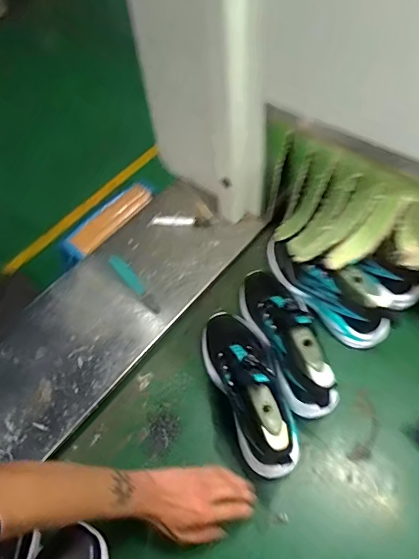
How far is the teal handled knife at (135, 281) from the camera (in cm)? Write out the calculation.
Opposite edges: (112, 255), (156, 314)
Real size across the view: about 13.7 cm
Apparent size = sqrt((156 - 112)^2 + (314 - 255)^2) = 74 px
Focal length: about 420 px
Depth = focal length * real size / apparent size = 420 * 13.7 / 74 = 77.8 cm
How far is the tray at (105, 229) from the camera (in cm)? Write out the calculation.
Opposite edges: (62, 259), (148, 185)
Real size across the view: about 34.8 cm
Apparent size = sqrt((148 - 62)^2 + (259 - 185)^2) = 113 px
Depth = focal length * real size / apparent size = 420 * 34.8 / 113 = 129.3 cm
